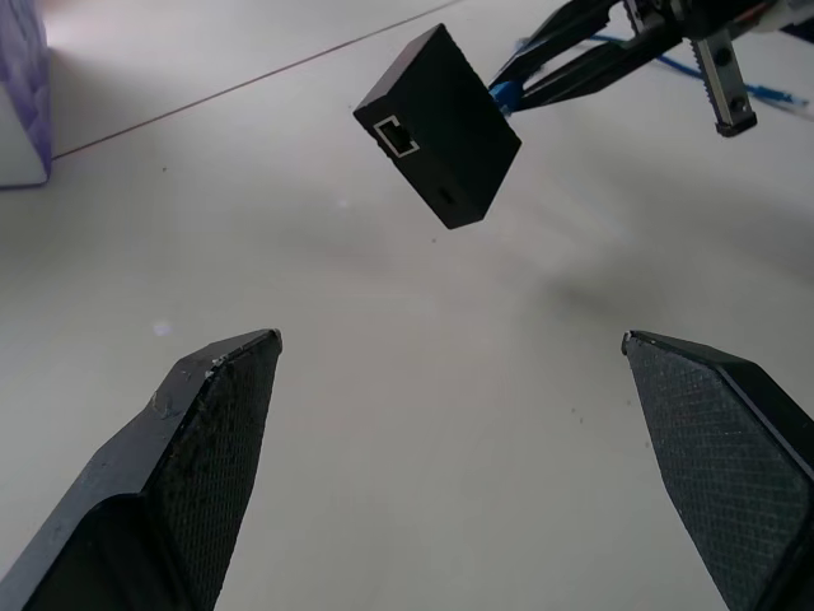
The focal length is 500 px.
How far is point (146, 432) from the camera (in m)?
0.063
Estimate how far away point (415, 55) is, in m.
0.152
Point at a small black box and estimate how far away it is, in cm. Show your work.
Position in the image: (430, 113)
Edges: (393, 64), (497, 189)
Span in pixels = √((497 - 393)² + (189 - 64)²) = 163 px
Actual span ≈ 5.2 cm
Depth = focal length · actual span / span in pixels = 500 · 5.2 / 163 = 16.0 cm
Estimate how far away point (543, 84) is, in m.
0.192
